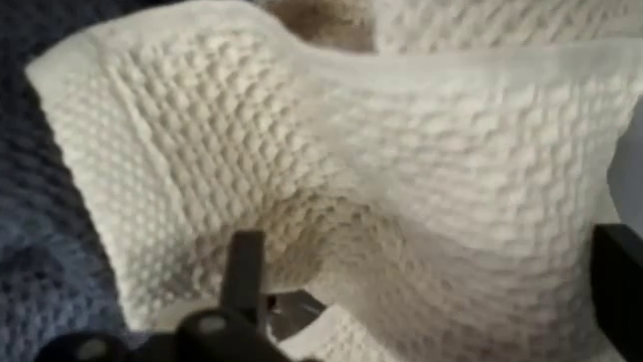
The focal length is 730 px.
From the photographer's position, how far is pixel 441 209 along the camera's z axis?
0.140m

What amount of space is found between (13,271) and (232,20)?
0.246ft

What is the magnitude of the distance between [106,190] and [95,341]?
1.66 inches

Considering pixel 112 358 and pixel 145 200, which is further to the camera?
pixel 145 200

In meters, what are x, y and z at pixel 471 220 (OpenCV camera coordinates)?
(0.028, 0.007, 0.139)

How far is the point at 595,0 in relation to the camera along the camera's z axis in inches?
5.12

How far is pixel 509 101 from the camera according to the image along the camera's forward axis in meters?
0.127

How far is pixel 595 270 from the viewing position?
14.8cm

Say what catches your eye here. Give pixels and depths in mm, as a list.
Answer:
- beige cloth (446,131): 130 mm

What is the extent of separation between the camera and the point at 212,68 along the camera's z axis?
0.143 meters

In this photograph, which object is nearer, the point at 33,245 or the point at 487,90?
the point at 487,90

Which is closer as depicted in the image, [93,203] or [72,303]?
[93,203]

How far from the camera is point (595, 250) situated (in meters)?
0.148

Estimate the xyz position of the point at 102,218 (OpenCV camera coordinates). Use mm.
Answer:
(-45, 8, 149)

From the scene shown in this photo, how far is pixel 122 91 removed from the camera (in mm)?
142

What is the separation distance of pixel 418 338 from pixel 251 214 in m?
0.045

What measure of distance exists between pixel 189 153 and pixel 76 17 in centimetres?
3.8

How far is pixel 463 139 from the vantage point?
0.130m
